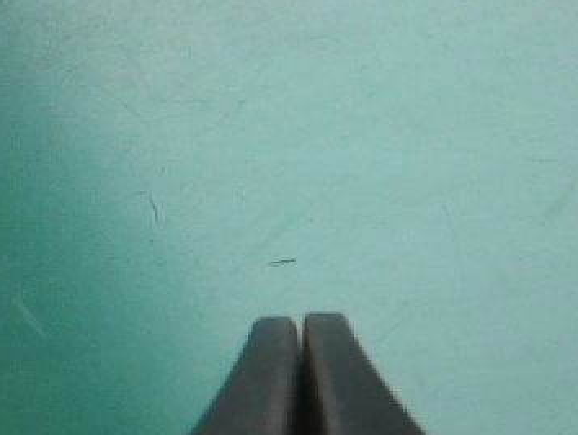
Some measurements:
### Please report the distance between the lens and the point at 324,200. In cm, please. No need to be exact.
It's about 29 cm away.

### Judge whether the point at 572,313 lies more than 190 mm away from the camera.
yep

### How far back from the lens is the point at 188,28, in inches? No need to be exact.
Looks like 13 in.

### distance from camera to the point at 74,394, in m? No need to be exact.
Estimated at 0.26 m.

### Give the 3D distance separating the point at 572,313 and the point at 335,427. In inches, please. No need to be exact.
Around 8 in, point to point.

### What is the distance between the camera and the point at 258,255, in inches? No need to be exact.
It's about 11 in away.

